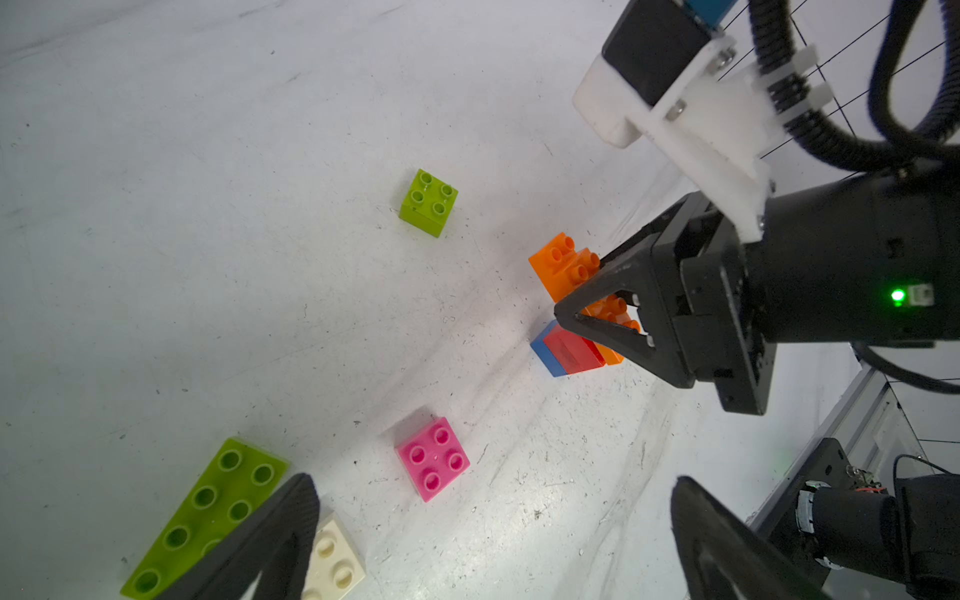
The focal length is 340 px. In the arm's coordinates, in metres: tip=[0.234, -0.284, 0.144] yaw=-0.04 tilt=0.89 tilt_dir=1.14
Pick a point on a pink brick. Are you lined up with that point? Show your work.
Pink brick: at (433, 456)
Going straight down, the gripper lands at: (415, 459)
Error right in the image ≈ 0.011 m
Error up in the image ≈ 0.001 m
Image right, in the arm's axes = (cos(yaw), sin(yaw)) = (cos(-0.04), sin(-0.04)) = (0.999, -0.040)
Image up, in the arm's axes = (-sin(yaw), cos(yaw)) = (0.040, 0.999)
Move = error right * image right + error up * image up = 0.011 * (0.999, -0.040) + 0.001 * (0.040, 0.999) = (0.011, 0.001) m
Target = tip + move = (0.234, -0.284) + (0.011, 0.001) = (0.245, -0.283) m
Length of the move = sqrt(0.011^2 + 0.001^2) = 0.011 m
Lined up (within 0.02 m)? 0.011 < 0.02, so yes
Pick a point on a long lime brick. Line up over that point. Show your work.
Long lime brick: at (208, 513)
Going straight down, the gripper lands at: (415, 459)
Error right in the image ≈ -0.090 m
Error up in the image ≈ -0.019 m
Image right, in the arm's axes = (cos(yaw), sin(yaw)) = (cos(-0.04), sin(-0.04)) = (0.999, -0.040)
Image up, in the arm's axes = (-sin(yaw), cos(yaw)) = (0.040, 0.999)
Move = error right * image right + error up * image up = -0.090 * (0.999, -0.040) + (-0.019) * (0.040, 0.999) = (-0.091, -0.015) m
Target = tip + move = (0.234, -0.284) + (-0.091, -0.015) = (0.143, -0.299) m
Length of the move = sqrt((-0.091)^2 + (-0.015)^2) = 0.092 m
Lined up to begin with (within 0.02 m)? 0.092 >= 0.02, so no
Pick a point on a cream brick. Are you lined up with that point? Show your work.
Cream brick: at (333, 561)
Going straight down, the gripper lands at: (415, 459)
Error right in the image ≈ -0.035 m
Error up in the image ≈ -0.040 m
Image right, in the arm's axes = (cos(yaw), sin(yaw)) = (cos(-0.04), sin(-0.04)) = (0.999, -0.040)
Image up, in the arm's axes = (-sin(yaw), cos(yaw)) = (0.040, 0.999)
Move = error right * image right + error up * image up = -0.035 * (0.999, -0.040) + (-0.040) * (0.040, 0.999) = (-0.037, -0.039) m
Target = tip + move = (0.234, -0.284) + (-0.037, -0.039) = (0.197, -0.323) m
Length of the move = sqrt((-0.037)^2 + (-0.039)^2) = 0.054 m
Lined up (within 0.02 m)? 0.054 >= 0.02, so no
